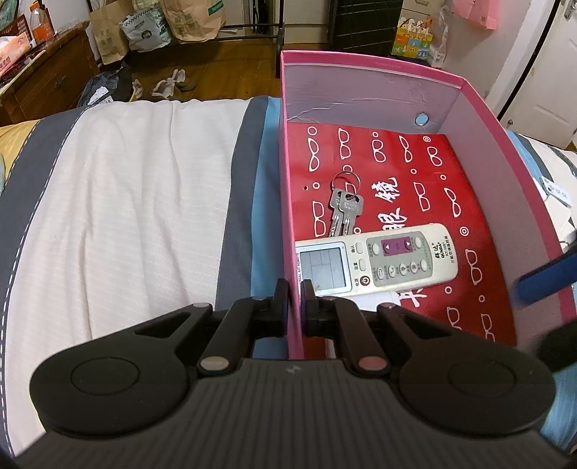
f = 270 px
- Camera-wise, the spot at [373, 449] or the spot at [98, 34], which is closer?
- The spot at [373, 449].
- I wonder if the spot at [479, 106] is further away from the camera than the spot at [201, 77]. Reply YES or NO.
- NO.
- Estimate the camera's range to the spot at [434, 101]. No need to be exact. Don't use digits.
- Two hundred fifty-six millimetres.
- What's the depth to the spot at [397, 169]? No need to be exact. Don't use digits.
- Two hundred sixty-three millimetres.
